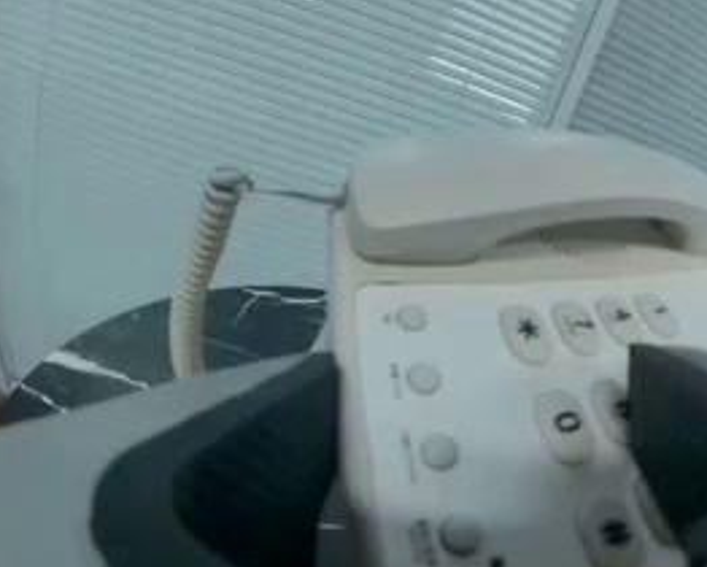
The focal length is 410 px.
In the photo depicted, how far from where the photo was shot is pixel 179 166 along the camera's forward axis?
73.7 centimetres

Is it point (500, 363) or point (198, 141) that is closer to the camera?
point (500, 363)

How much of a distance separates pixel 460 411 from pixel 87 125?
0.868 metres

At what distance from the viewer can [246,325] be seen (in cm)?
70.2

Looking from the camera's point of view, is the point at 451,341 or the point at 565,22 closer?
the point at 451,341

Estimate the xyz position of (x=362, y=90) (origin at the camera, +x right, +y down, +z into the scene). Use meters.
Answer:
(0.005, -0.323, 0.643)

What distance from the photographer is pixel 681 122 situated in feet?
2.035

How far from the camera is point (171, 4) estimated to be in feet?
1.908

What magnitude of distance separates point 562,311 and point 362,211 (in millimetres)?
62

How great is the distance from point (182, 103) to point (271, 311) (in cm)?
39.4

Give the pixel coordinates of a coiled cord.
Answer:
[203, 265]

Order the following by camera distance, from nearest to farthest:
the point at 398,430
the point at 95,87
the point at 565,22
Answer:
the point at 398,430, the point at 565,22, the point at 95,87

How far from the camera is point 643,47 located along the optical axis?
1.791 feet

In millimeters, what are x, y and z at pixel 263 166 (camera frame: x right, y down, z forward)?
(-168, -203, 726)

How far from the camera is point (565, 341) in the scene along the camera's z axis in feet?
0.335

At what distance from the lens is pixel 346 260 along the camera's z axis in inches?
4.49

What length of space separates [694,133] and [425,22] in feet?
2.103

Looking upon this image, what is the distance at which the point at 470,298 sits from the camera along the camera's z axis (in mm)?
108
